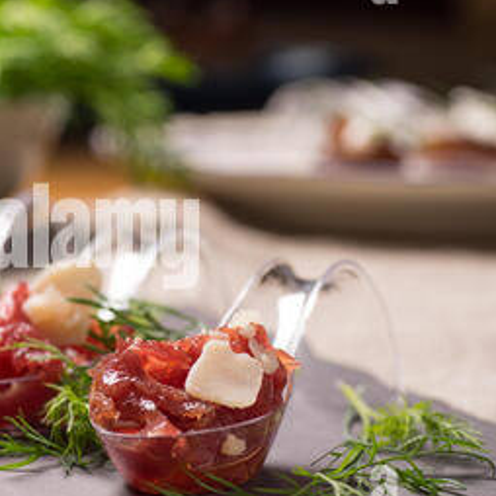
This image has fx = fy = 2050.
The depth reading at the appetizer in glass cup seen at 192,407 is 16.5 inches.
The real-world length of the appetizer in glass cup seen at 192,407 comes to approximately 1.7 inches.
